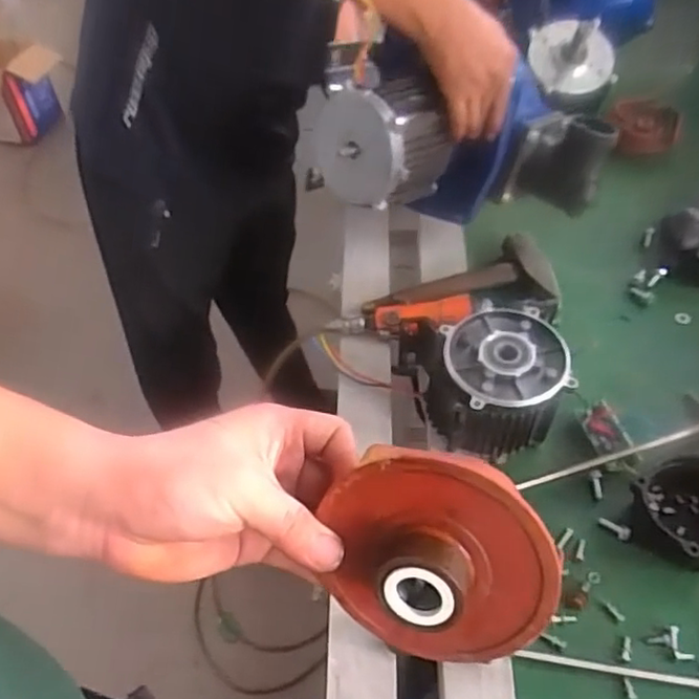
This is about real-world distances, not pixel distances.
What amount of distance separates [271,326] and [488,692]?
2.360ft

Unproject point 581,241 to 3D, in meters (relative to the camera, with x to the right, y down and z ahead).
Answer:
(0.307, -0.140, 0.904)

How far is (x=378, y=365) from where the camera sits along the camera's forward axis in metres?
0.798

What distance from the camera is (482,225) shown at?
3.166 ft

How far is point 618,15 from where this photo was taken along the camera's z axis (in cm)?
103.4

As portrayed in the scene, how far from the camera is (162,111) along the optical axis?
85.2 cm

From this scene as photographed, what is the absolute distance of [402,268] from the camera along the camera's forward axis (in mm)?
979

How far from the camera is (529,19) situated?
3.552 feet

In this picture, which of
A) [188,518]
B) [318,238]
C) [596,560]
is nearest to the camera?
[188,518]

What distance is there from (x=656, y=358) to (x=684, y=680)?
0.384 m

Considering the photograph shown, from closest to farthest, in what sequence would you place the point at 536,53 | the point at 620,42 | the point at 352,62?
the point at 352,62 < the point at 536,53 < the point at 620,42

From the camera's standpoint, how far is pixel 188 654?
130.5 cm

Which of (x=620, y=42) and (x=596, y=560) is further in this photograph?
(x=620, y=42)

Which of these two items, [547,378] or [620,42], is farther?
[620,42]

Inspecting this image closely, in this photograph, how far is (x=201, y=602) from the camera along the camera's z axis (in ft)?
4.416

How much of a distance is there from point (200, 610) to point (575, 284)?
3.225 feet

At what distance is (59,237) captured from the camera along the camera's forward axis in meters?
2.285

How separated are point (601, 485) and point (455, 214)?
1.194 feet

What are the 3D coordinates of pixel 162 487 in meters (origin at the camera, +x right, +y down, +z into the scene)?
(-0.085, 0.064, 0.298)

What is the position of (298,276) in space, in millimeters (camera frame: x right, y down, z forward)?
(-149, -205, 1936)

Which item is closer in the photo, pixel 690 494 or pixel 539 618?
pixel 539 618

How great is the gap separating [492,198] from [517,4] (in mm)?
445

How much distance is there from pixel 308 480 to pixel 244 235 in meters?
0.738
